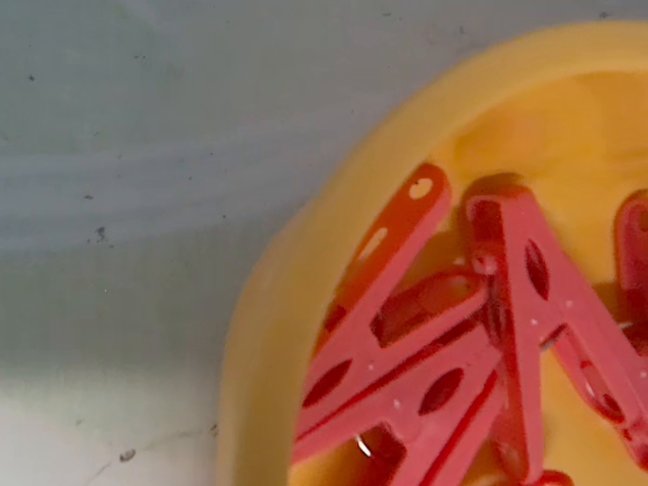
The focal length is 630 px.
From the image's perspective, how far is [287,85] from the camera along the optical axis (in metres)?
0.139

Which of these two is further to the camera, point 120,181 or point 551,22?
point 551,22

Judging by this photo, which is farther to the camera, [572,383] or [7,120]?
[572,383]

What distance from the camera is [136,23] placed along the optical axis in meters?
0.127

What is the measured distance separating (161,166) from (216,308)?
0.104 feet

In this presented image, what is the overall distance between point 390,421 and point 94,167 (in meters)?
0.079

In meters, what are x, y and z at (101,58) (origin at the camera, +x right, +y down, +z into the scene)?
(-0.048, -0.036, 0.126)

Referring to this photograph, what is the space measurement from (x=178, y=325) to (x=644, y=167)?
0.109 m

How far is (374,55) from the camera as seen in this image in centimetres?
14.4

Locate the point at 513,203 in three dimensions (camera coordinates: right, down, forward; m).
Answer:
(0.039, -0.008, 0.141)

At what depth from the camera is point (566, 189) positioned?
0.500ft

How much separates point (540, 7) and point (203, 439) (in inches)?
4.86

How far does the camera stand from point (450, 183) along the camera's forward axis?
0.140 m

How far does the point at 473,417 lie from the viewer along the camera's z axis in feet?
0.469

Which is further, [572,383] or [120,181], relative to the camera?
[572,383]

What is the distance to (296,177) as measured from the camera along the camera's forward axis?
14.2 cm

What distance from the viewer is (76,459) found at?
13.5 centimetres

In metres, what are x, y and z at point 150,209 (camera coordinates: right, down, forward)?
(-0.038, -0.007, 0.133)

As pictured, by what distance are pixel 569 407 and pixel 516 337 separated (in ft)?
0.108

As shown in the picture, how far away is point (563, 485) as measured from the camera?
159 mm

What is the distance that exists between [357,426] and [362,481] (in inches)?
0.60
